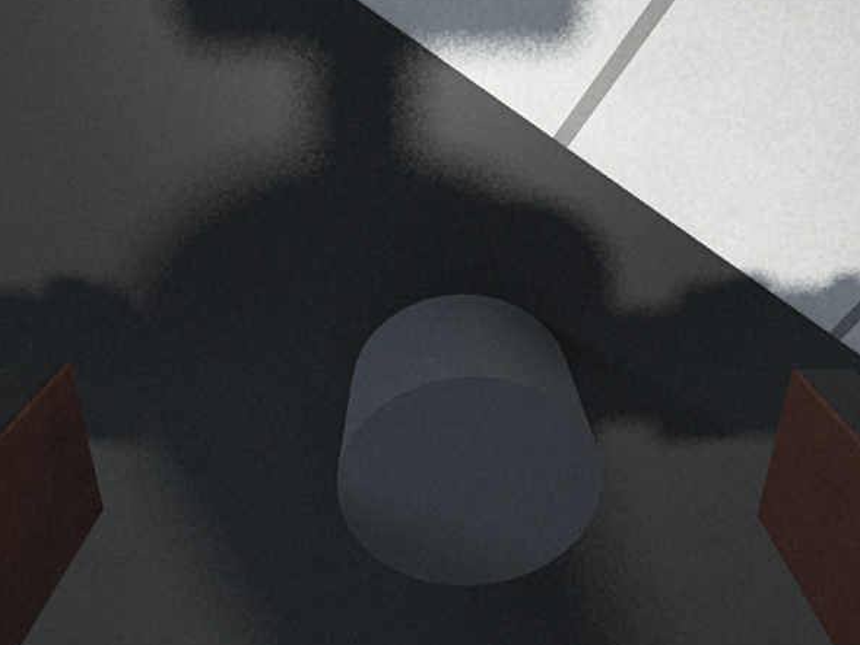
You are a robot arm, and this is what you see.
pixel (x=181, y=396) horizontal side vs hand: Left
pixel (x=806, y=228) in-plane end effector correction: Right: 5.4 centimetres; up: 2.0 centimetres
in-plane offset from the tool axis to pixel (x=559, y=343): Right: 2.0 centimetres; up: 0.2 centimetres
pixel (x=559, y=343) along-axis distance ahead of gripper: 2.2 centimetres
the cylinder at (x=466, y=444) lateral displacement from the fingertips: Right: 0.4 centimetres
